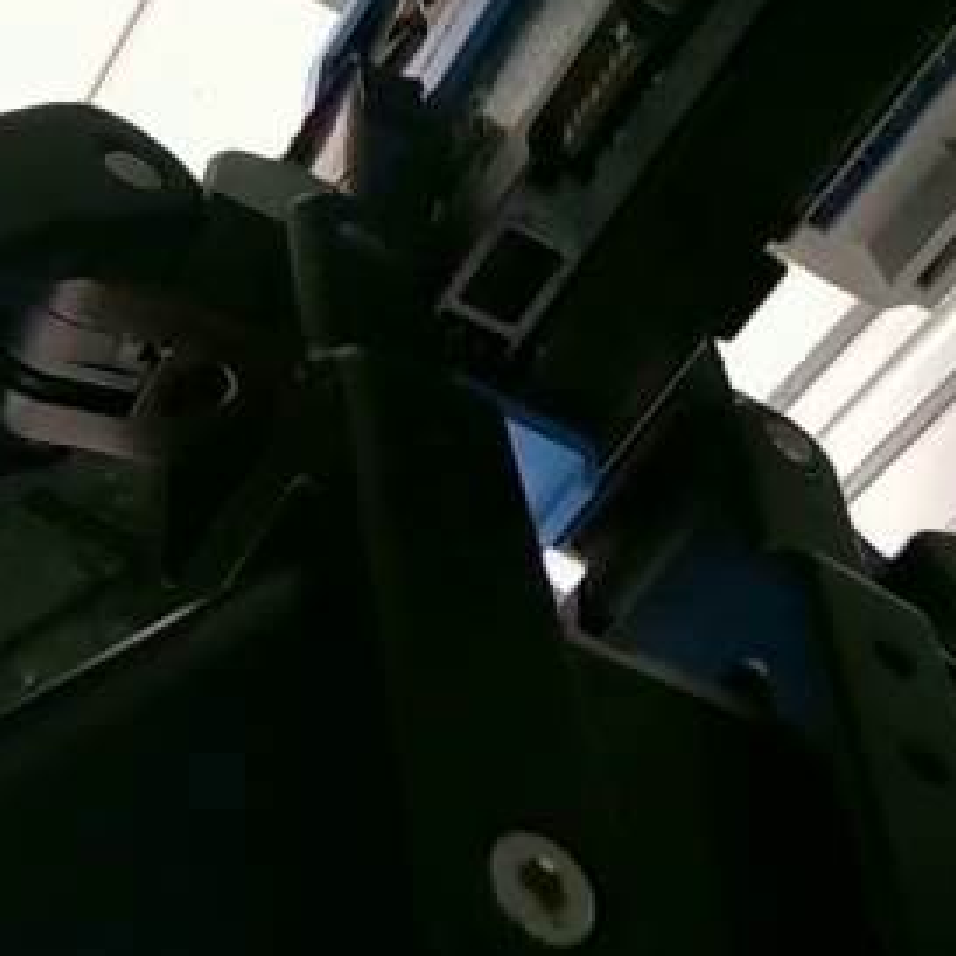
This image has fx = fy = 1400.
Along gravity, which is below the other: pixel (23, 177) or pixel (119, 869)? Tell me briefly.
Of pixel (23, 177) and pixel (119, 869), pixel (23, 177) is lower.

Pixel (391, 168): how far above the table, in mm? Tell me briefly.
Relative to the table, the height of pixel (391, 168) is 226 millimeters.

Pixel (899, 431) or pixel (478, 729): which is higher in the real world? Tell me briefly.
The one that's higher is pixel (478, 729).

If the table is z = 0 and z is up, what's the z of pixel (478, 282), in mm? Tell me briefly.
Measured up from the table, pixel (478, 282) is at 248 millimeters.

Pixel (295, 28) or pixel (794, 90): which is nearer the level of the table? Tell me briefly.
The one that's lower is pixel (295, 28).

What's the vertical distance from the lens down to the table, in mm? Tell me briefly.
The camera is 352 millimeters above the table.

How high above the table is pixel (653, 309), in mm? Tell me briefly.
Measured up from the table, pixel (653, 309) is at 248 millimeters.

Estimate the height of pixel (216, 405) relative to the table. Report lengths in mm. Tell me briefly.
Pixel (216, 405) is 261 millimeters above the table.

